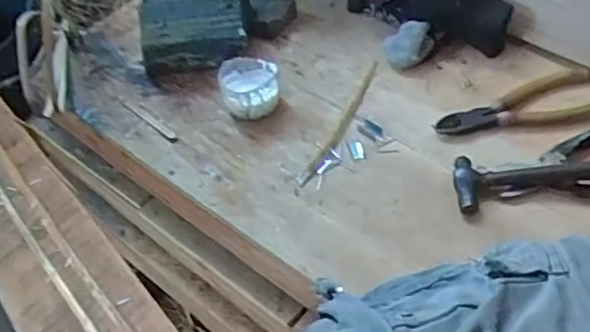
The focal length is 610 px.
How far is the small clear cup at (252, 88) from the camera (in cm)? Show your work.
Endpoints: (247, 57), (247, 120)
Real span ~ 6.2 cm
Apparent span = 120 - 57 = 63 px
Depth = focal length * real span / apparent span = 610 * 6.2 / 63 = 60.0 cm
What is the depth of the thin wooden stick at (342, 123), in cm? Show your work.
Endpoints: (377, 66), (298, 185)
Real span ~ 13.9 cm
Apparent span = sqrt((377 - 298)**2 + (185 - 66)**2) = 143 px
Depth = focal length * real span / apparent span = 610 * 13.9 / 143 = 59.3 cm
